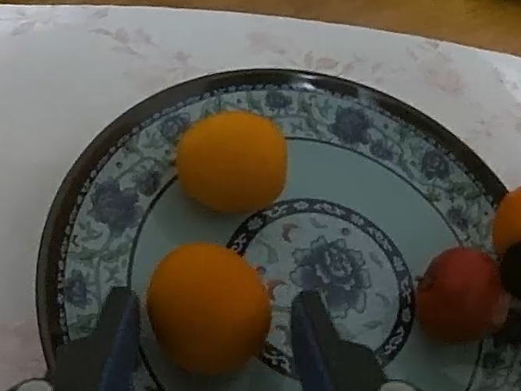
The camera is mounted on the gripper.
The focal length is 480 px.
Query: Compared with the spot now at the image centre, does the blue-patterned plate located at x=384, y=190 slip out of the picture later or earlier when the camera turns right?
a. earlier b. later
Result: b
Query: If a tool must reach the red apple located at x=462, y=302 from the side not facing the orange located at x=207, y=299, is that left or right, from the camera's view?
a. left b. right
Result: b
